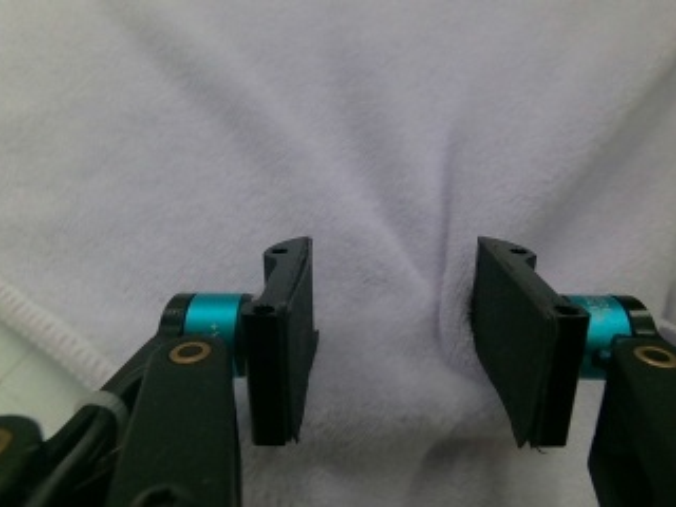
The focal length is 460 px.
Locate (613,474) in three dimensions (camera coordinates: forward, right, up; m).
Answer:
(0.067, 0.041, -0.033)

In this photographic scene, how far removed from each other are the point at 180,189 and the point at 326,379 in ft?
0.23

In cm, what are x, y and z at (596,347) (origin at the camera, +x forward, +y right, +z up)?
(7.5, 4.3, -1.6)

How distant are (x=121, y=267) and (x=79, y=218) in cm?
2.0

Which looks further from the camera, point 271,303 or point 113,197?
point 113,197

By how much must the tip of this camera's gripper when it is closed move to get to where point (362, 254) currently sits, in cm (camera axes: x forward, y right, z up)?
(0.7, -0.6, 0.7)

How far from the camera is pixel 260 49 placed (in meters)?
0.17

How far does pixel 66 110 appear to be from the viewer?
0.15 meters

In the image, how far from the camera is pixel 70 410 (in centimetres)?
10.1

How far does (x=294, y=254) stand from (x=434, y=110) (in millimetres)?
94

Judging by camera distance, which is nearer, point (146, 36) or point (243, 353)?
point (243, 353)

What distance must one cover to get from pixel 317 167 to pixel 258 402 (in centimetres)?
8.2

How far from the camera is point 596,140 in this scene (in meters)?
0.14

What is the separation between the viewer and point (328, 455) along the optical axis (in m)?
0.09

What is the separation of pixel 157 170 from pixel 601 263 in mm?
129

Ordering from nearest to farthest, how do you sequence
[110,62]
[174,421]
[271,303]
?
[174,421] < [271,303] < [110,62]

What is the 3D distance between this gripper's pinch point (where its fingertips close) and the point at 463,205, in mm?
34

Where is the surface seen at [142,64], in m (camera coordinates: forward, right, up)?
(0.164, -0.069, 0.067)

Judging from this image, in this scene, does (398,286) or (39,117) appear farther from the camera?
(39,117)

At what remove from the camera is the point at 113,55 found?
16.6cm

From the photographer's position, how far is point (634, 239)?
12.7 cm

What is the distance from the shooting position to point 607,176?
142mm

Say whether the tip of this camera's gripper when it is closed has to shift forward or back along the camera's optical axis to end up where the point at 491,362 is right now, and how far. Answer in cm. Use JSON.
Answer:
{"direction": "back", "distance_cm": 2.1}

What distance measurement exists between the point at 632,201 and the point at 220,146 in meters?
0.13

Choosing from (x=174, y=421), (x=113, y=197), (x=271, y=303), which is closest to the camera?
(x=174, y=421)

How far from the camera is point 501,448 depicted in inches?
3.76

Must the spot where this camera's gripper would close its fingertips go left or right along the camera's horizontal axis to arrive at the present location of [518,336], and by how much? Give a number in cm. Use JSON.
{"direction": "right", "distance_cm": 1.9}
